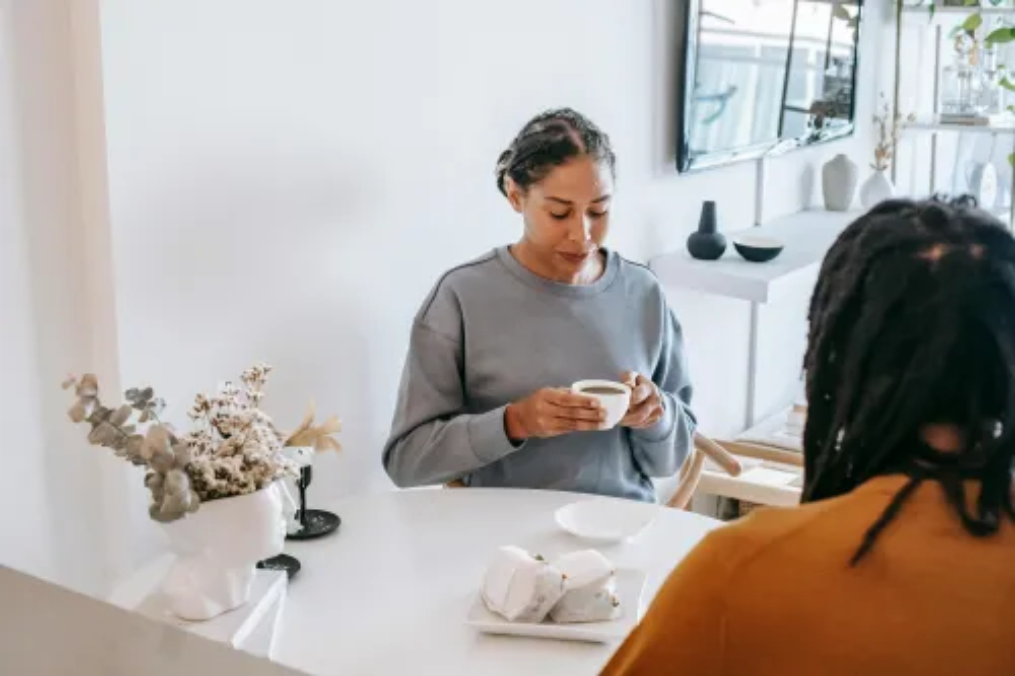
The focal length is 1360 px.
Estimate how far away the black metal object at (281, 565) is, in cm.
173.3
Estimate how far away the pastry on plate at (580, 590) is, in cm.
157.7
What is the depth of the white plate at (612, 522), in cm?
189.6
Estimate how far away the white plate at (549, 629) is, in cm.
155.0
